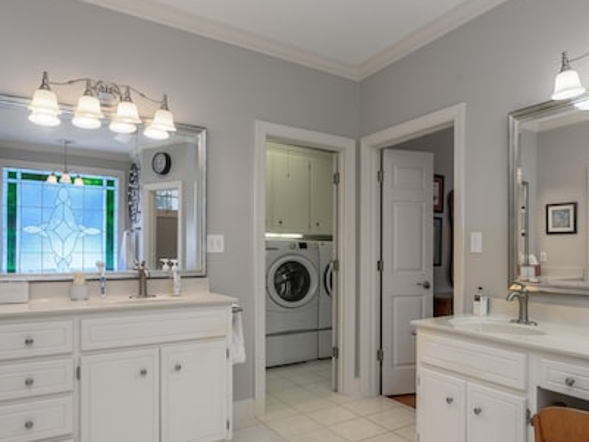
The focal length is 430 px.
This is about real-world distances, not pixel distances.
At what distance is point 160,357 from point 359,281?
1.68 metres

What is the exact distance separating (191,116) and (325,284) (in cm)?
237

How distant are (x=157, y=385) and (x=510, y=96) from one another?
8.23 feet

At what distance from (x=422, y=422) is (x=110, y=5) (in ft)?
9.93

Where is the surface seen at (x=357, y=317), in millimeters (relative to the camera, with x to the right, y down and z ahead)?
(534, 808, 3480)

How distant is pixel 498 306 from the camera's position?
232cm

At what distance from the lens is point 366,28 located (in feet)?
9.90

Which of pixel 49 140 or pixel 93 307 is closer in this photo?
pixel 93 307

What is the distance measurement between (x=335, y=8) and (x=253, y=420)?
2833 millimetres

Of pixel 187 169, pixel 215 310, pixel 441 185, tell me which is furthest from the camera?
pixel 441 185

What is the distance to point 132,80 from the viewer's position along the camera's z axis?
2915 mm

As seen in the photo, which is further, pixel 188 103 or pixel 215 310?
pixel 188 103

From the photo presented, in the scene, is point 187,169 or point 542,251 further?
point 187,169

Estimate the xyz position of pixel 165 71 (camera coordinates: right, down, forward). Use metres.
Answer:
(-0.81, -0.96, 3.01)

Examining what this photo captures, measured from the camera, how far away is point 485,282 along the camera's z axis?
2.43 m

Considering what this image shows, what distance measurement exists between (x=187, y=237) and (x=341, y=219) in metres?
1.25

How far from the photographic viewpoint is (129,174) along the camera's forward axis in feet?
9.44

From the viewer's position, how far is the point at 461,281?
2590 mm

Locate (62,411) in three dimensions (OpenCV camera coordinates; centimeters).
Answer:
(-108, 91, 214)

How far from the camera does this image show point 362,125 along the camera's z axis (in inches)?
143

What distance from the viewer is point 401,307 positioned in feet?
11.3

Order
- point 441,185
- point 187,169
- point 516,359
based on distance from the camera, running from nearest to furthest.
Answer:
point 516,359
point 187,169
point 441,185

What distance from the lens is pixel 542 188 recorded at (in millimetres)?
2160
